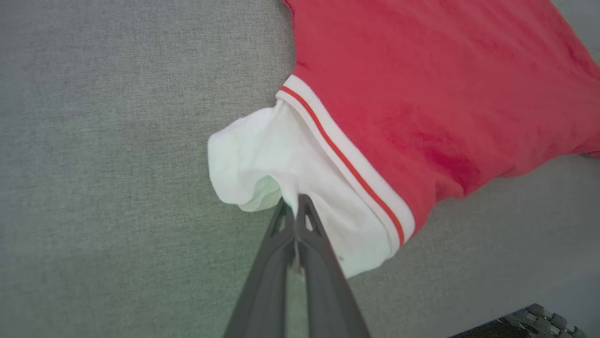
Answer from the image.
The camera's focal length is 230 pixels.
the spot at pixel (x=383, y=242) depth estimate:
12 centimeters
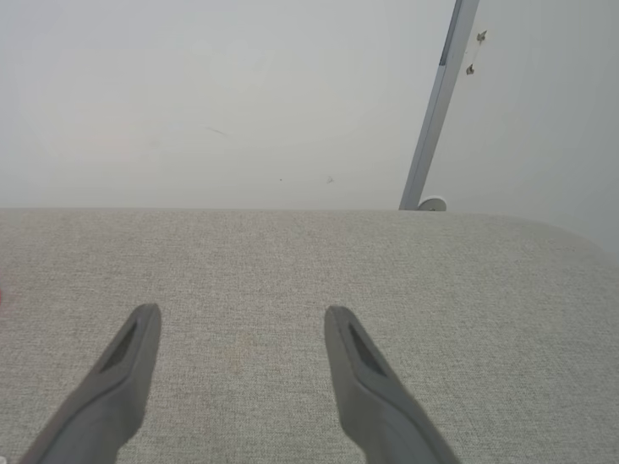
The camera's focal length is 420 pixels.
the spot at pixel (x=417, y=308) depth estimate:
29 centimeters
